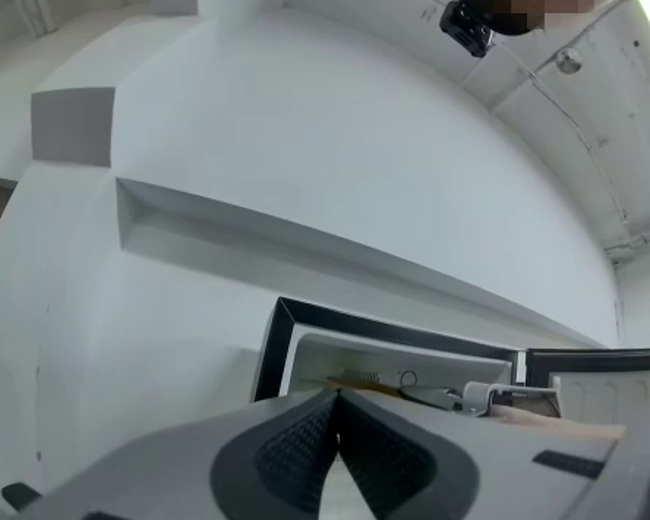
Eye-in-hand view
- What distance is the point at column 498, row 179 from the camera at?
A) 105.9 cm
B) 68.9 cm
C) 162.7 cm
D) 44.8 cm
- A
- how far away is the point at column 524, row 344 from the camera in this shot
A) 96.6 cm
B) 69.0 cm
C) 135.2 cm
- A
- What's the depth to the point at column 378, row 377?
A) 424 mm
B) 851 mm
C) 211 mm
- A
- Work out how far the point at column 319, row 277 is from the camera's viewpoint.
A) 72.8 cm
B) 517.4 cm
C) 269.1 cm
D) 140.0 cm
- A
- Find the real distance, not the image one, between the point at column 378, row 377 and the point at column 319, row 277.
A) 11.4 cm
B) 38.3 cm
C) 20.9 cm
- B
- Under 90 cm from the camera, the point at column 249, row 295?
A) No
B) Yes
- B
